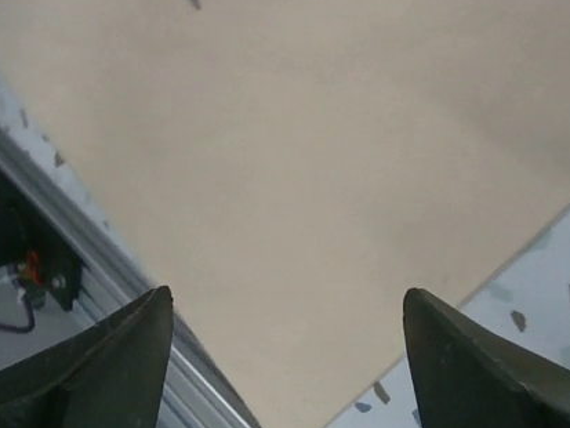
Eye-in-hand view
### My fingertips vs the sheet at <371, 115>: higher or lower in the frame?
lower

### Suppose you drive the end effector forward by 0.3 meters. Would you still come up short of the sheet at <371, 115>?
no

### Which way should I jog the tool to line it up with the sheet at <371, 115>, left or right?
right

